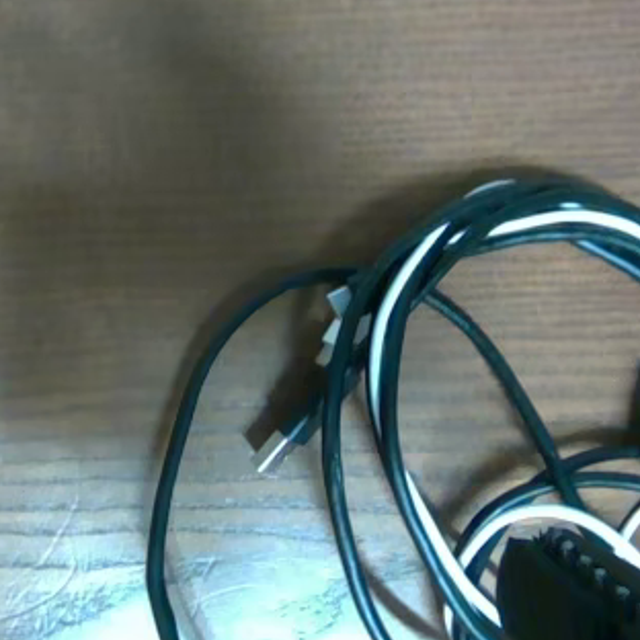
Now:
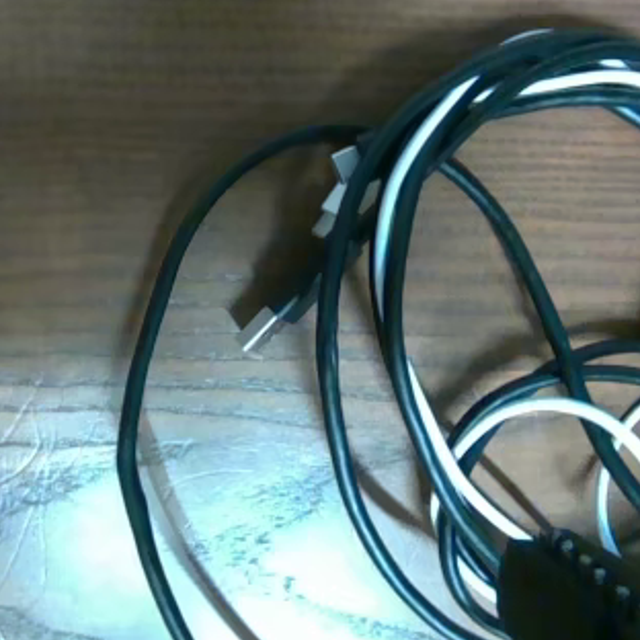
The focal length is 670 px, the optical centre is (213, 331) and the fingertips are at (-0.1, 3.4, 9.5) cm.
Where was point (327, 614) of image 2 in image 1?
out of view
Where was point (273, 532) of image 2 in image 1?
out of view
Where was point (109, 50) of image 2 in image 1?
[133, 201]
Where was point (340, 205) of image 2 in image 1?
[337, 337]
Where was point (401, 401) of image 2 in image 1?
[402, 509]
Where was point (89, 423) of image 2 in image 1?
[120, 544]
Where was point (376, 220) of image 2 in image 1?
[369, 346]
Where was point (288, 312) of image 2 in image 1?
[297, 434]
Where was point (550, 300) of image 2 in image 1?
[536, 413]
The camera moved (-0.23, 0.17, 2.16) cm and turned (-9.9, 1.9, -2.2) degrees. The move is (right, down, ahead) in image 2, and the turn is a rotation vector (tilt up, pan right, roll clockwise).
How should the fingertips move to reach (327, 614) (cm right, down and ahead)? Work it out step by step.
Same point in image 1: out of view, so can't triangulate
Depth: about 19.6 cm
Right of the camera = (x - centre x) * depth / focal length = (327 - 213) * 19.6 / 670 = 3.3 cm
Down from the camera = (y - centre y) * depth / focal length = (614 - 331) * 19.6 / 670 = 8.3 cm
From the fingertips = (right, down, depth) - fingertips = (3.3, 8.3, 19.6) - (-0.1, 3.4, 9.5) = (3.4, 4.9, 10.1) cm
Would closing now pinch that exact spot? no
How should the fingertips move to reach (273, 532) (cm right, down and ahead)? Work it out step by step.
Same point in image 1: out of view, so can't triangulate
Depth: about 19.2 cm
Right of the camera = (x - centre x) * depth / focal length = (273 - 213) * 19.2 / 670 = 1.7 cm
Down from the camera = (y - centre y) * depth / focal length = (532 - 331) * 19.2 / 670 = 5.8 cm
From the fingertips = (right, down, depth) - fingertips = (1.7, 5.8, 19.2) - (-0.1, 3.4, 9.5) = (1.8, 2.4, 9.7) cm
Would closing now pinch that exact spot? no
